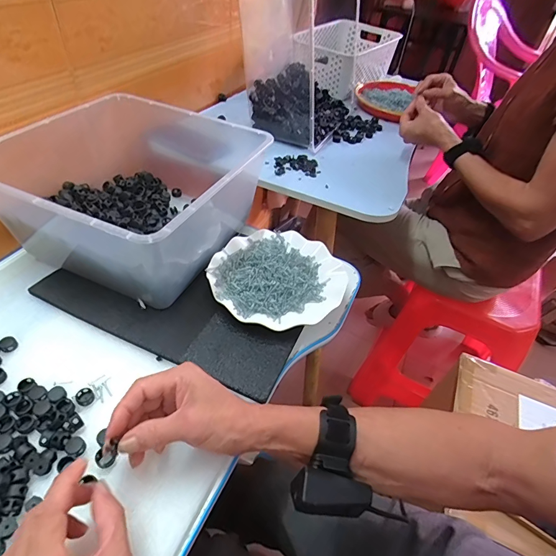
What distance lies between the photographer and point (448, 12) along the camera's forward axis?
1732 millimetres

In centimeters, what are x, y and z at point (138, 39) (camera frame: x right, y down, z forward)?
(-23.8, -40.6, 63.2)

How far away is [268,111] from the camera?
734 mm

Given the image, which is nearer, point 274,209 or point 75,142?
point 75,142

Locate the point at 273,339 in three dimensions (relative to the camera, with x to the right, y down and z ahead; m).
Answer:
(-0.006, 0.076, 0.458)

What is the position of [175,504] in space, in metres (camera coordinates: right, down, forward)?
(-0.092, 0.204, 0.334)

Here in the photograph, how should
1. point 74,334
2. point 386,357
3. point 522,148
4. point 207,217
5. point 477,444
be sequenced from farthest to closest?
1. point 386,357
2. point 522,148
3. point 207,217
4. point 74,334
5. point 477,444

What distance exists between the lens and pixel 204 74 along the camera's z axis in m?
0.913

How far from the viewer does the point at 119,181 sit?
64.1 cm

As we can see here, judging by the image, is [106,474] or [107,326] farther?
[107,326]

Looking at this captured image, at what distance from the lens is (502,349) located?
0.841 meters

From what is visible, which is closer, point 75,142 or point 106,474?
point 106,474

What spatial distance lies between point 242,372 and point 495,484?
263mm

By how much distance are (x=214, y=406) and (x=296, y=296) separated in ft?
0.660

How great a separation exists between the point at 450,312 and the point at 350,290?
0.406 metres

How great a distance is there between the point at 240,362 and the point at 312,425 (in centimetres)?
11.7

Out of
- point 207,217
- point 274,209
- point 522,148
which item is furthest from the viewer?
point 274,209

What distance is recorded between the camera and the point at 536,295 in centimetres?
88.5

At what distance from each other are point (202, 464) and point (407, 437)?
19.9 cm

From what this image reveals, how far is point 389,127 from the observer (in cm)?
87.0

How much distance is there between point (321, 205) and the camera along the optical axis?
604 mm

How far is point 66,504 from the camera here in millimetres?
260

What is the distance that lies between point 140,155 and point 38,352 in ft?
1.328
